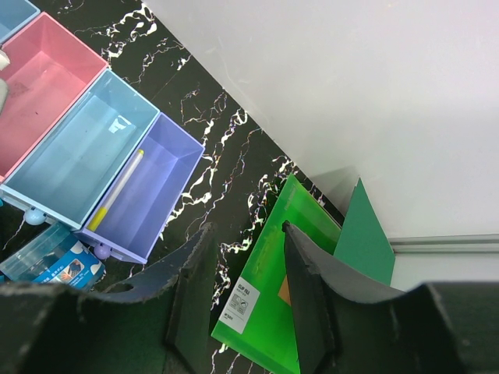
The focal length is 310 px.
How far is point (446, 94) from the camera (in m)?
0.382
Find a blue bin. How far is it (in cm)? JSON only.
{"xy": [21, 15], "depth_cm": 31.7}
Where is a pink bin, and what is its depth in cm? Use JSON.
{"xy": [52, 68], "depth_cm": 36.7}
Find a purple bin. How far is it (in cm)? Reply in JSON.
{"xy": [130, 227], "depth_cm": 39.4}
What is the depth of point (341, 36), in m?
0.381
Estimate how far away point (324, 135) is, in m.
0.533
